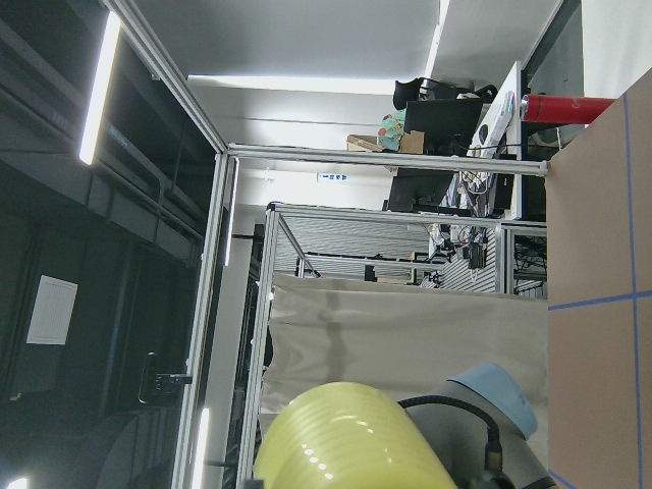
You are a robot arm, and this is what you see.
pixel [529, 170] depth estimate - 1.28 metres
3D distance between pixel [272, 396] and pixel [579, 116] - 1.37 metres
nearest to cam (pixel [334, 288]|pixel [579, 116]) - pixel [579, 116]
closer: pixel [470, 436] or pixel [276, 297] - pixel [470, 436]
depth at pixel [216, 228] - 1.30 metres
pixel [272, 396] depth value - 1.78 metres
estimated 3D distance, pixel [216, 228] to pixel [276, 297] - 0.62 metres
